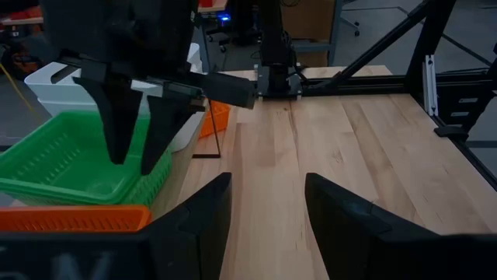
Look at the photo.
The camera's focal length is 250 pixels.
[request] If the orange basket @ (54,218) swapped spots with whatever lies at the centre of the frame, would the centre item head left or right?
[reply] left
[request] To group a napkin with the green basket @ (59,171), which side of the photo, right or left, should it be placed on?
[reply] left
